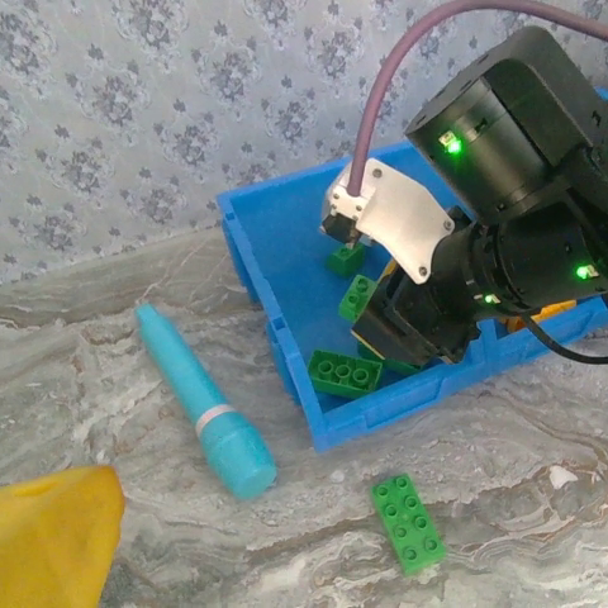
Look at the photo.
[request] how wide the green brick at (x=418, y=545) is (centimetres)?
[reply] Something like 3.2 centimetres.
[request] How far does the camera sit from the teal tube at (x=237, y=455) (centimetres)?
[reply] About 37.0 centimetres.
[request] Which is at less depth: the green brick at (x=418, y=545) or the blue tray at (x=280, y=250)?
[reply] The green brick.
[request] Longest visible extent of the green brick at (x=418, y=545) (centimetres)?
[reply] It's 6.4 centimetres long.
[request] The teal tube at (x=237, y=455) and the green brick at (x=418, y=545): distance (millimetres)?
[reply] ~146 millimetres
